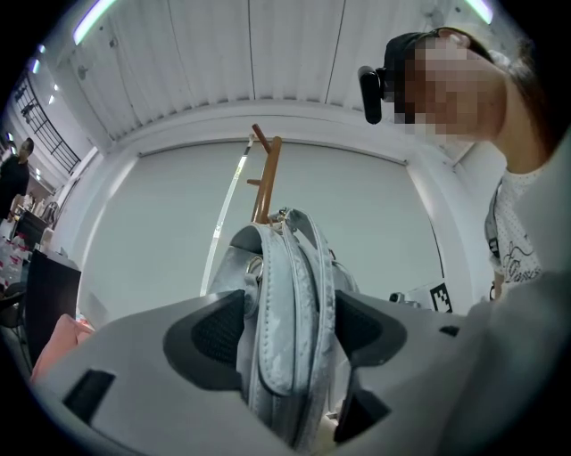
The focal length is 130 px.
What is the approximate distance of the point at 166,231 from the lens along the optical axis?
2.388 ft

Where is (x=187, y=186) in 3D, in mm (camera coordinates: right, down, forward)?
(-774, -323, 895)

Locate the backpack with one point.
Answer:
[286,312]

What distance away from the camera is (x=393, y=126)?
1.028m

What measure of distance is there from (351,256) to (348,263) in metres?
0.045

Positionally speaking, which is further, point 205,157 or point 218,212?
point 205,157

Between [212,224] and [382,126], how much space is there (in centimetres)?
178.4

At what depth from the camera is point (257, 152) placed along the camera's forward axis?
1079mm

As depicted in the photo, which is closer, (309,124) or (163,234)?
(163,234)

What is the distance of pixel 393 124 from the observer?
3.437ft

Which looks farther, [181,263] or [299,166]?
[299,166]

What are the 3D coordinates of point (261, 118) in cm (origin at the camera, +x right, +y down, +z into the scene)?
(-23.3, -103.4, 105.0)

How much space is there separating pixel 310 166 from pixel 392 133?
106.3 cm

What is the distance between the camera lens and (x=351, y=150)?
115.3 centimetres

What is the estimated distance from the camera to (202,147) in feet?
3.719

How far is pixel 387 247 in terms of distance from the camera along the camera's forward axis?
750mm

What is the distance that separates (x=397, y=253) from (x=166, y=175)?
6.453 feet

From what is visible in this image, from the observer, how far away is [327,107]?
1.019 metres
